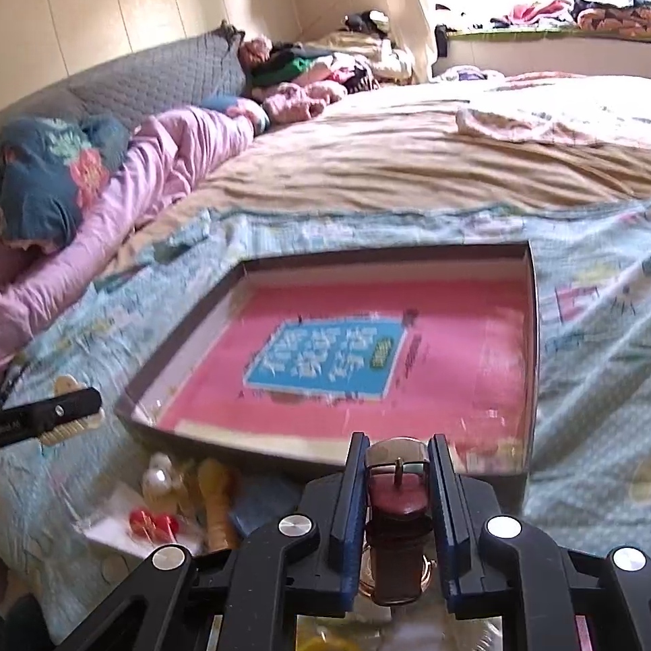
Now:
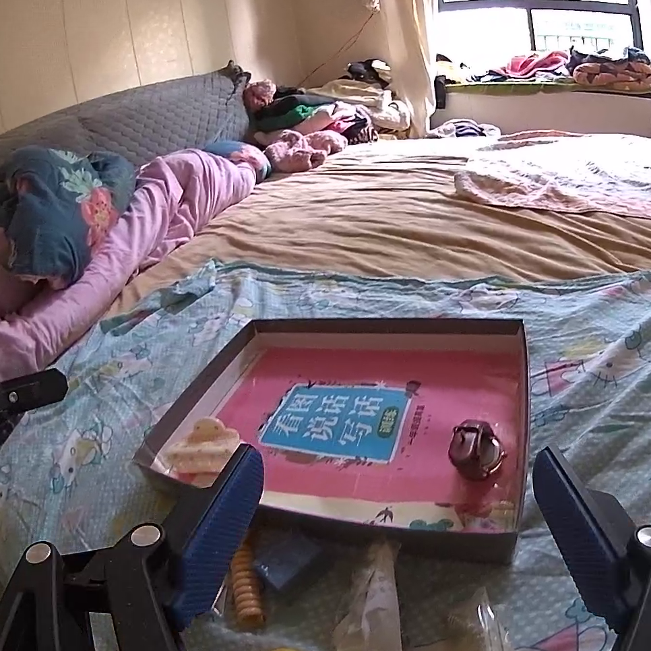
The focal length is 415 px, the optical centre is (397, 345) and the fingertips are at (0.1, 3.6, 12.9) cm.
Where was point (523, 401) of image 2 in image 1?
[531, 329]
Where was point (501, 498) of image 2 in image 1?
[508, 434]
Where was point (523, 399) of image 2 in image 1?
[532, 326]
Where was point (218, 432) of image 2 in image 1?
[202, 376]
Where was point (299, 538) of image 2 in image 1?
[277, 484]
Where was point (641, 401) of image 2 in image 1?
out of view
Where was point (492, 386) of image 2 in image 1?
[497, 313]
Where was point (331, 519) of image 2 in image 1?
[317, 463]
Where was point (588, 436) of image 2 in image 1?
[606, 365]
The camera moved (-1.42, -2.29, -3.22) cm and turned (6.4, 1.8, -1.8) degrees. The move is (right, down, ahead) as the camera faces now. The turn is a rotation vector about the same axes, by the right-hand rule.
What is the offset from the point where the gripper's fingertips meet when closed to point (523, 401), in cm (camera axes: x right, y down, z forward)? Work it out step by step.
Match in image 1: (531, 329)
Lens distortion: too large to triangulate
Estimated depth ≈ 30.8 cm
Right of the camera ≈ 9.7 cm
Down from the camera ≈ 4.4 cm
Offset = (right, down, depth) − fingertips = (9.7, 4.4, 30.8) − (0.1, 3.6, 12.9) = (9.6, 0.8, 17.9) cm
Would closing now pinch that exact spot? no
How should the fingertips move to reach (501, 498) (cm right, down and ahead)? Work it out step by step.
Match in image 1: (508, 434)
Lens distortion: too large to triangulate
Estimated depth ≈ 26.3 cm
Right of the camera ≈ 7.1 cm
Down from the camera ≈ 10.4 cm
Offset = (right, down, depth) − fingertips = (7.1, 10.4, 26.3) − (0.1, 3.6, 12.9) = (7.0, 6.8, 13.4) cm
Would closing now pinch that exact spot? no
